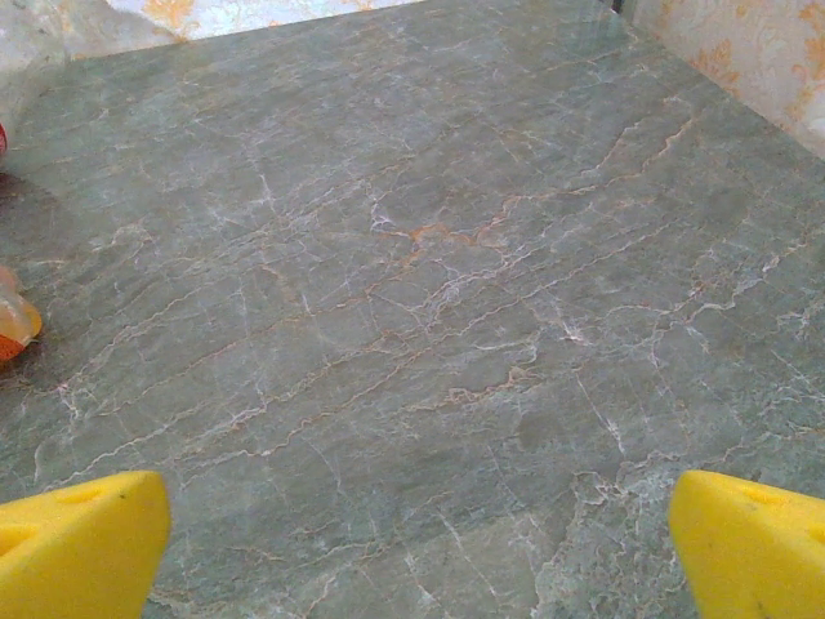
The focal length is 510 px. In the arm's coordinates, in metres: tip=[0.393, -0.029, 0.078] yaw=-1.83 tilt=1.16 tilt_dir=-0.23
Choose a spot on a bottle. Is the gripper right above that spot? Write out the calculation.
Bottle: pixel (32, 52)
Spot straight below the gripper: (435, 574)
Gap right in the picture ≈ -0.279 m
Gap up in the picture ≈ 0.335 m
Picture right, in the arm's axes = (cos(yaw), sin(yaw)) = (cos(-1.83), sin(-1.83)) = (-0.256, -0.967)
Picture up, in the arm's axes = (-sin(yaw), cos(yaw)) = (0.967, -0.256)
Move = gap right × picture right + gap up × picture up = -0.279 × (-0.256, -0.967) + 0.335 × (0.967, -0.256) = (0.395, 0.184) m
Target = tip + move = (0.393, -0.029) + (0.395, 0.184) = (0.788, 0.155) m
Distance to move = √(0.395² + 0.184²) = 0.436 m
Lined up (within 0.02 m)? 0.436 ≥ 0.02, so no
